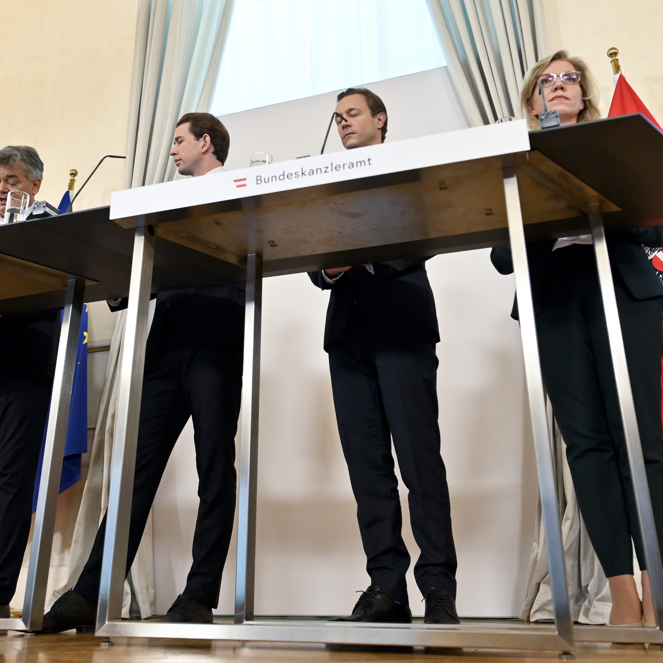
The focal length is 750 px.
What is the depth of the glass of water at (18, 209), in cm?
169.2
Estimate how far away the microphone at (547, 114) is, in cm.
120.0
